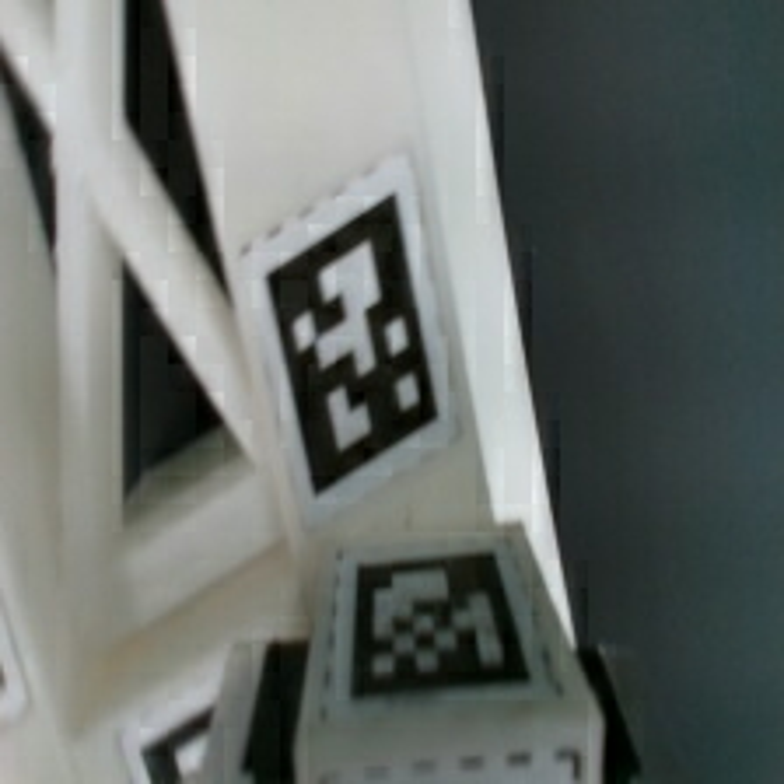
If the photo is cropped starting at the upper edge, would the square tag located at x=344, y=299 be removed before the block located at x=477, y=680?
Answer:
yes
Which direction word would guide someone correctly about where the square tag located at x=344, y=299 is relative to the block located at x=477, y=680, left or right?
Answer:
left
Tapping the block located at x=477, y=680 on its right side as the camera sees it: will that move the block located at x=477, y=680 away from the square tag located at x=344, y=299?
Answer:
no
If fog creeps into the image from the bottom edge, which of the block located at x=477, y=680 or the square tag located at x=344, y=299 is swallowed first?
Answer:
the block
